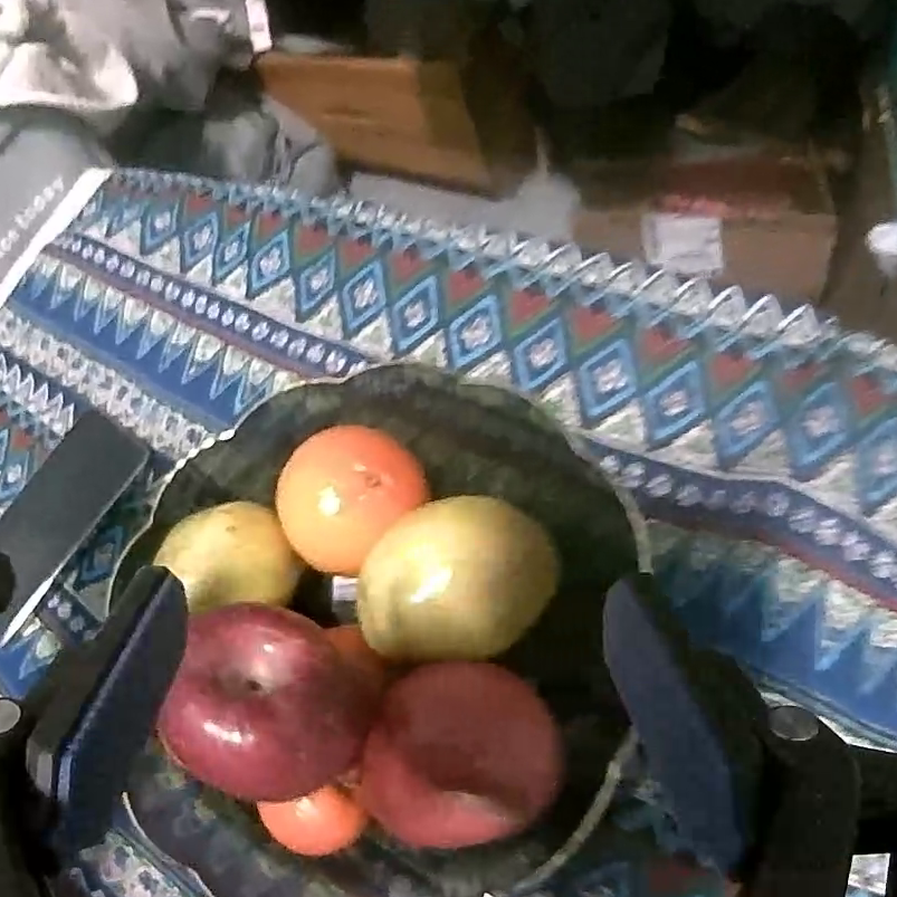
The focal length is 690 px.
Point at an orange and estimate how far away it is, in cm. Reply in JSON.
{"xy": [350, 482], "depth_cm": 28.0}
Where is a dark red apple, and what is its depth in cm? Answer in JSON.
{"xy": [268, 714], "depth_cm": 19.5}
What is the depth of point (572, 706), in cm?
24.6
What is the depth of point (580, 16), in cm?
41.4
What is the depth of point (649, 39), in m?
0.432
